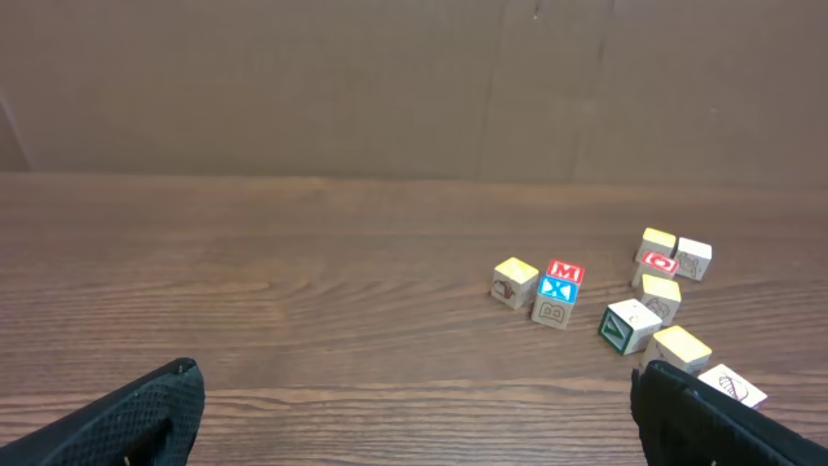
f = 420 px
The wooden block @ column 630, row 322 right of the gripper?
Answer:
yes
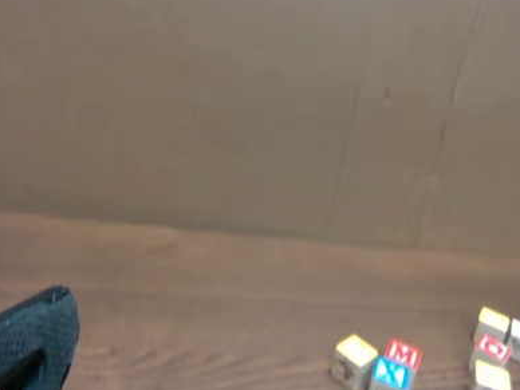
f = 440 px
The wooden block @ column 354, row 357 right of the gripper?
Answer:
yes
